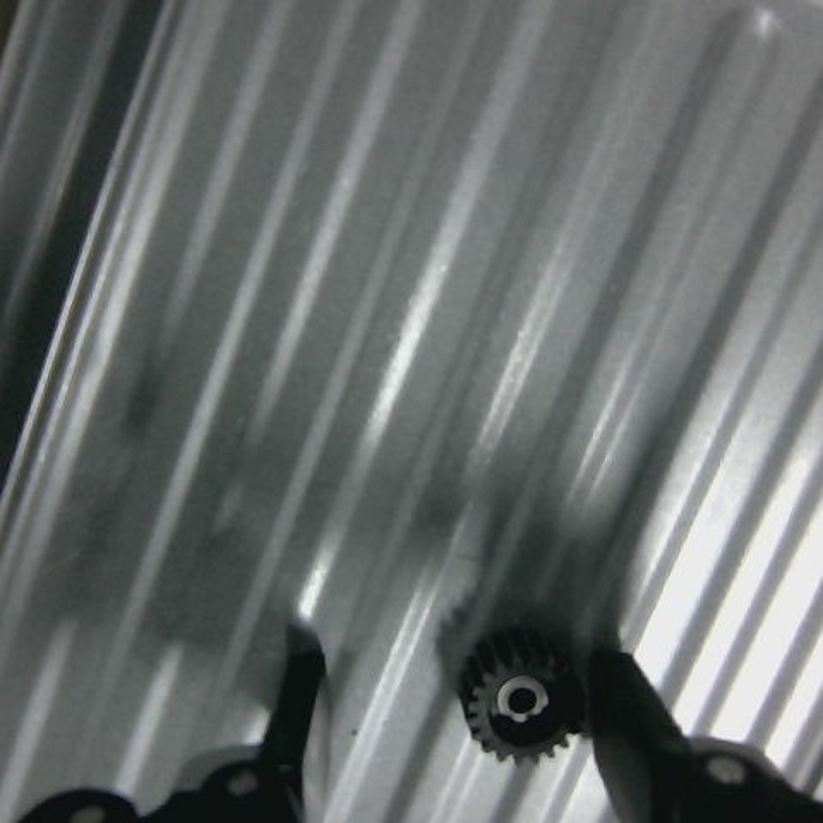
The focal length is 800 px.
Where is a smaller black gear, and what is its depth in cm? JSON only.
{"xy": [518, 690], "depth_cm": 14.5}
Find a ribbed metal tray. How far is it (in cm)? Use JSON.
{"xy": [403, 326], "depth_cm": 14.4}
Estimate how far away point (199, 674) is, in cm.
15.2
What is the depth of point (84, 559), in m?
0.148
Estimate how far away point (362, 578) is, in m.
0.150
